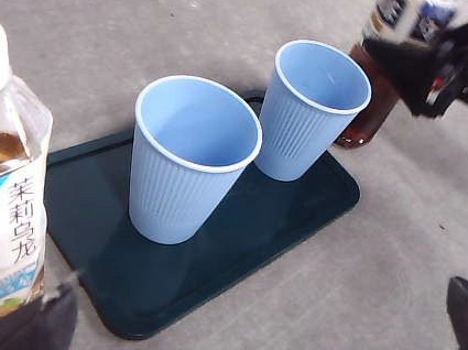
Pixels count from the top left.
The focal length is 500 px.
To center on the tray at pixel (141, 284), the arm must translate left.
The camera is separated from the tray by 35 centimetres.
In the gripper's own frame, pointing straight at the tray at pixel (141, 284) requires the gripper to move down.
